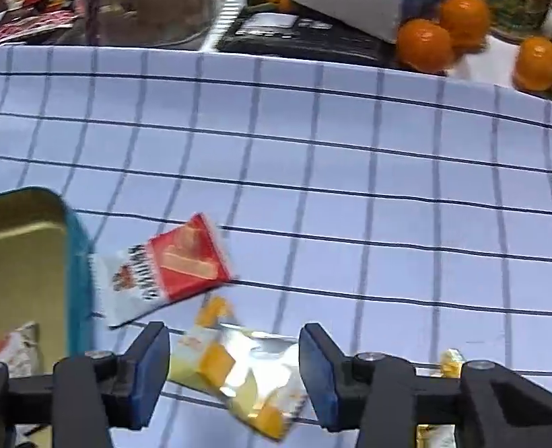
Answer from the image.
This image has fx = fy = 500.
For this image, determine the depth of point (148, 288). (in millimetres)
=> 265
For this image, determine the depth of point (394, 223). (in millimetres)
=> 289
For this image, determine the depth of point (345, 279). (in millimetres)
=> 270
For this image, determine the depth of point (485, 25). (in millimetres)
=> 330
For this image, determine the depth of point (283, 289). (in millimetres)
=> 270
For this image, determine the depth of point (213, 90). (in millimetres)
=> 331
the depth at point (423, 138) in millimetres?
=> 317
